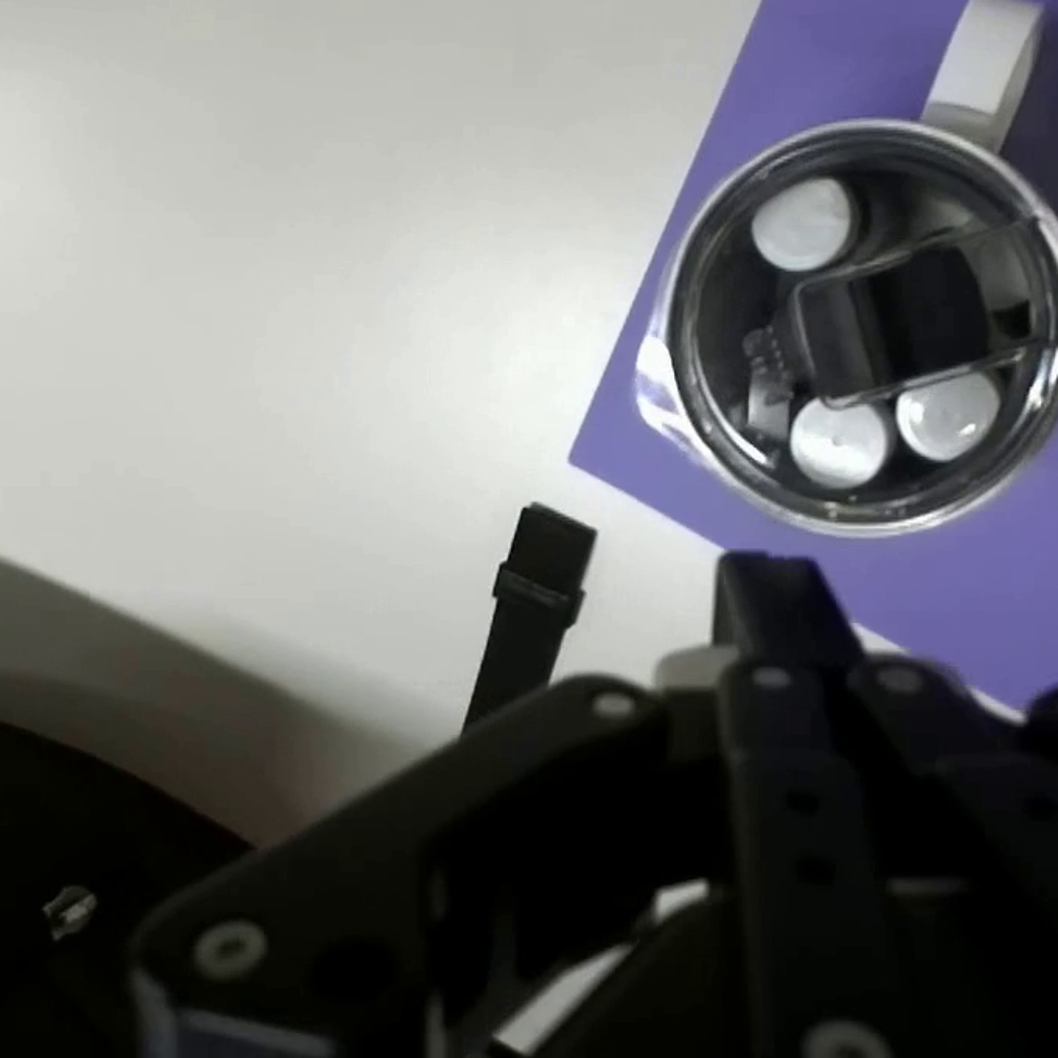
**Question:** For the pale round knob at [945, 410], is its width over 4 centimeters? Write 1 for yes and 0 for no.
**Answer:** 0

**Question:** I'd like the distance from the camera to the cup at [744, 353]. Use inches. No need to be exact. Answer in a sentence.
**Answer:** Along the camera's viewing axis, the cup at [744, 353] is 10 inches out.

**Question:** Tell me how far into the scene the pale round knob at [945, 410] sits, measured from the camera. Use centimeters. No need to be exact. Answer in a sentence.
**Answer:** Seen from the camera, the pale round knob at [945, 410] lies at a depth of 22 centimeters.

